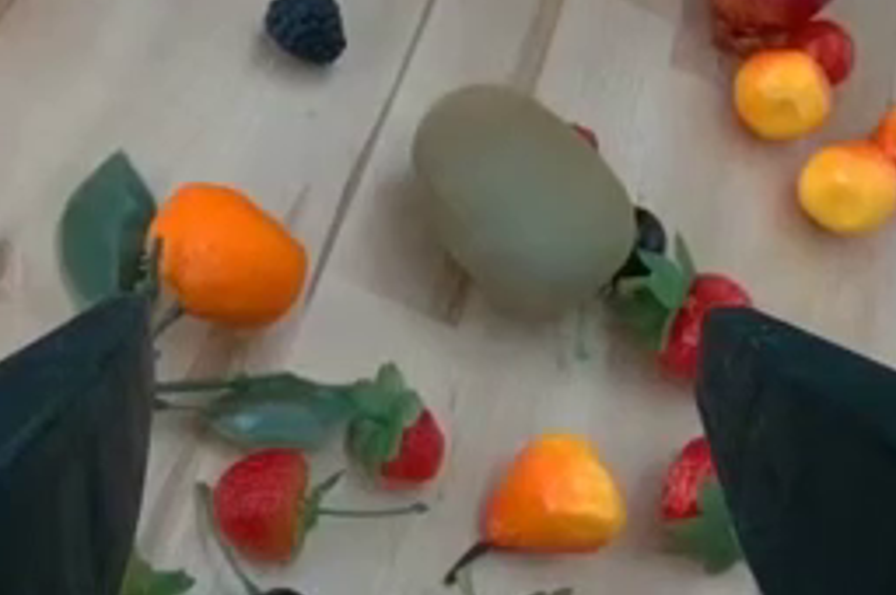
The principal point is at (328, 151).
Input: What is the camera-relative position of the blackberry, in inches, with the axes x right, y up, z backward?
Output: (-0.2, 1.6, -14.1)
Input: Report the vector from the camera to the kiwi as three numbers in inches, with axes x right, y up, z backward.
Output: (2.2, -0.5, -12.6)
